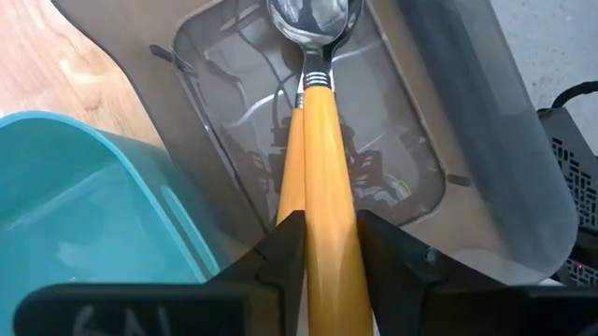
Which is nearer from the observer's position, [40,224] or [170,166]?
[170,166]

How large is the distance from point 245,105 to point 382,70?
0.087 meters

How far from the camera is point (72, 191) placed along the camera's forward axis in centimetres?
19.0

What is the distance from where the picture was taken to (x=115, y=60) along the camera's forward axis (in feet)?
0.614

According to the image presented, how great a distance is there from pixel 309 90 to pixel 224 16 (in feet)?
0.304

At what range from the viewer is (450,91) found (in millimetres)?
172

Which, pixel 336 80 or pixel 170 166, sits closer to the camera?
pixel 170 166

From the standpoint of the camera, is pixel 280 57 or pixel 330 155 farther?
pixel 280 57

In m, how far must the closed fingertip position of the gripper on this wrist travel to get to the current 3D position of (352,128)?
0.093

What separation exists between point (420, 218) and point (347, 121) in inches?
3.07

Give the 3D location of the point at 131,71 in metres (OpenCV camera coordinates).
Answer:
(-0.105, -0.062, 0.188)

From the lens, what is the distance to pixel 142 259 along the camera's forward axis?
196mm

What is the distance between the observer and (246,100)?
188 millimetres

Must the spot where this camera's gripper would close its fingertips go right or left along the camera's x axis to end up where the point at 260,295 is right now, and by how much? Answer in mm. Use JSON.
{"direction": "left", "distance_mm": 16}

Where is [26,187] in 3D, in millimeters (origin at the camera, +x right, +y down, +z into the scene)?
(-148, 9, 163)

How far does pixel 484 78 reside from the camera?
15.1 cm

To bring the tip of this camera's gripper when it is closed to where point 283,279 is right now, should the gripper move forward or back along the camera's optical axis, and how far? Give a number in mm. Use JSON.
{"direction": "back", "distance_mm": 48}

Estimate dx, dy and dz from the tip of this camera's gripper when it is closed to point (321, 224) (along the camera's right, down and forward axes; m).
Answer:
(-0.004, -0.002, -0.018)

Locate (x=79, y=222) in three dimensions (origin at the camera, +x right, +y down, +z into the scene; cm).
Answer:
(-14.2, 3.4, 19.4)

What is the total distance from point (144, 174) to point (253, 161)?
8.1cm

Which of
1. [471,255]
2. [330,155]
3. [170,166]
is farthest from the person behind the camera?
[471,255]

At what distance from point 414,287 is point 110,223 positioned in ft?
0.644

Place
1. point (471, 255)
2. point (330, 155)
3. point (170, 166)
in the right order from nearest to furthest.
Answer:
point (330, 155) → point (170, 166) → point (471, 255)

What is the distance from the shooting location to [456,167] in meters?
0.188

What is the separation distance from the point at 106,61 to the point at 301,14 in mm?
126

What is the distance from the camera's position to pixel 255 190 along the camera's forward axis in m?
0.193

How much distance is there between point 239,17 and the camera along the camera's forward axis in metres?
0.183
